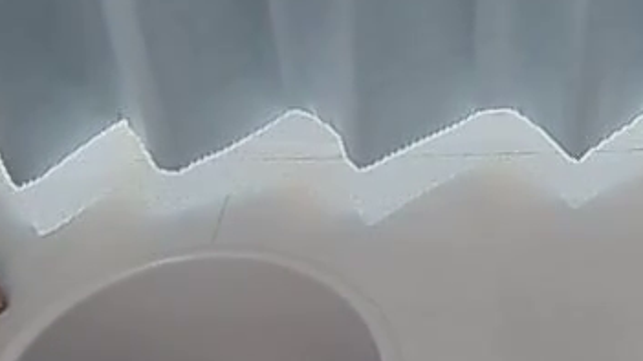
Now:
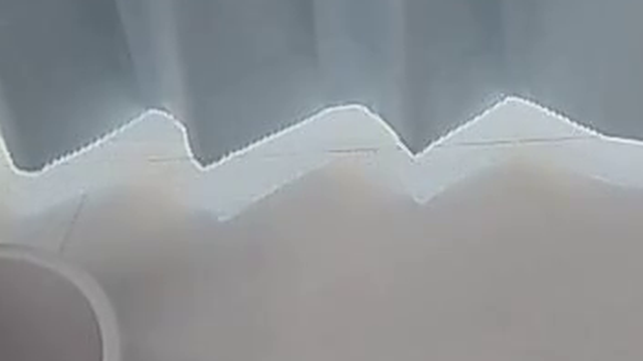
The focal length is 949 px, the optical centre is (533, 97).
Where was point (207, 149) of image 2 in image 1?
[366, 150]
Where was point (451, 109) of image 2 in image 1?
[610, 114]
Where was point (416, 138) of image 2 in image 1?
[576, 143]
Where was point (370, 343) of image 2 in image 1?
[550, 347]
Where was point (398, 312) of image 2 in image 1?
[574, 316]
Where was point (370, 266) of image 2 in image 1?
[539, 270]
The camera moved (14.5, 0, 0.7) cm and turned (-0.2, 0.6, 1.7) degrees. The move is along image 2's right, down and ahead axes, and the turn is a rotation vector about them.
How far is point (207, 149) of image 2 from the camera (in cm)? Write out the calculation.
Same point in image 1: (366, 150)
Lens distortion: too large to triangulate
Depth by eye ≈ 90.6 cm
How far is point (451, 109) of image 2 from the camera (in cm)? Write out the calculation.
Same point in image 1: (610, 114)
Lens distortion: small
Without the rotation = (610, 114) rotated by (0.2, -0.6, -1.7) degrees = (600, 109)
Disparity in x = 600 - 451 = 149 px
Pixels from centre = 600 - 533 = 67 px
Depth = (focal length · move right - pixels from centre · move ahead) / disparity = (949 · 14.5 - 67 · 0.7) / 149 = (13760.5 - 46.9) / 149 = 13713.6 / 149 = 92.0 cm
